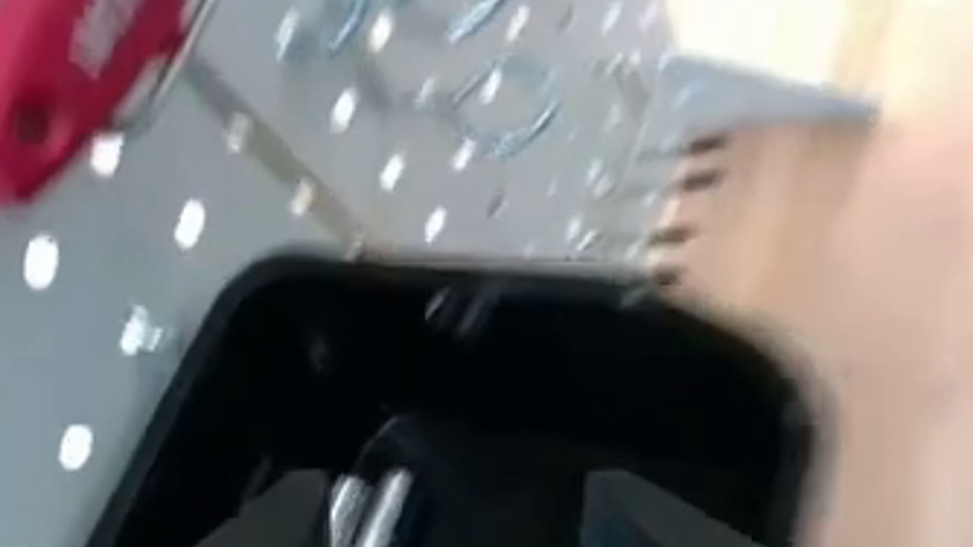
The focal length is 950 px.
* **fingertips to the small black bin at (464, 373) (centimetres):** 8
